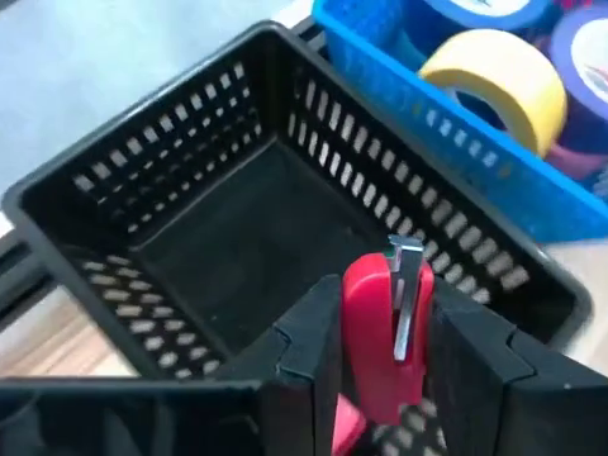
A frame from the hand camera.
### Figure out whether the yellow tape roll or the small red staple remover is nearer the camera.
small red staple remover

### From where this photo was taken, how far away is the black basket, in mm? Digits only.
187

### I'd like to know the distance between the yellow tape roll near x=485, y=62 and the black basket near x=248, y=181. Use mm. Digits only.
109

